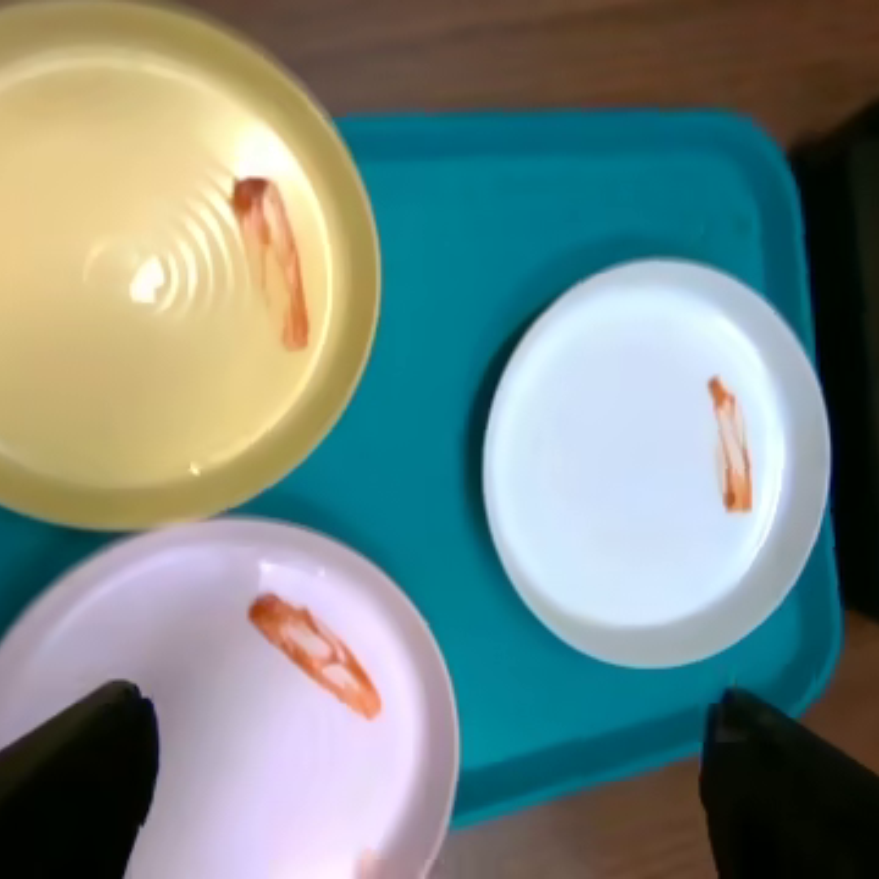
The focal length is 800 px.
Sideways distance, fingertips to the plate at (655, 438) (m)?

Close to 0.108 m to the right.

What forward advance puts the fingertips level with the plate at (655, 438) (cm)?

About 27.2 cm, forward only.

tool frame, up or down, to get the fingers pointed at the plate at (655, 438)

It's down.

